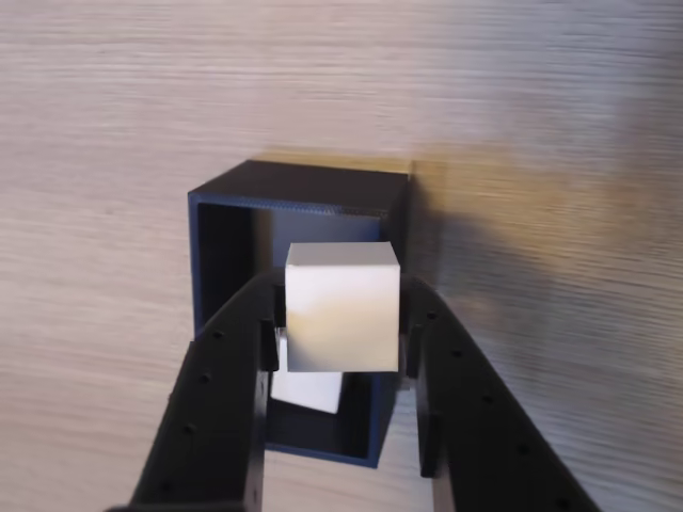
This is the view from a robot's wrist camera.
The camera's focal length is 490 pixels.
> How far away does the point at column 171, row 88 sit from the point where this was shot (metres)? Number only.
0.163
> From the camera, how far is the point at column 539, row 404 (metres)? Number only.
0.154
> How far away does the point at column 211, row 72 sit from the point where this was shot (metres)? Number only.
0.161
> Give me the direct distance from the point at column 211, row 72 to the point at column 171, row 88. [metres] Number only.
0.017
